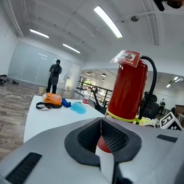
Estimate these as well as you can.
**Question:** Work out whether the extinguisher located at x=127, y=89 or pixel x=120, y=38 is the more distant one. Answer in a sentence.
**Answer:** Pixel x=120, y=38 is the more distant one.

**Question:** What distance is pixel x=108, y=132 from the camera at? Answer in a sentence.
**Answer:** Pixel x=108, y=132 sits about 0.08 metres away.

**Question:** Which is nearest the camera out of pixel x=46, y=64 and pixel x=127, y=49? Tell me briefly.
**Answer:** Going with pixel x=127, y=49.

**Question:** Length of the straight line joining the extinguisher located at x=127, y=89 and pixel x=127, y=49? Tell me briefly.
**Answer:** Roughly 3.62 metres in a straight line.

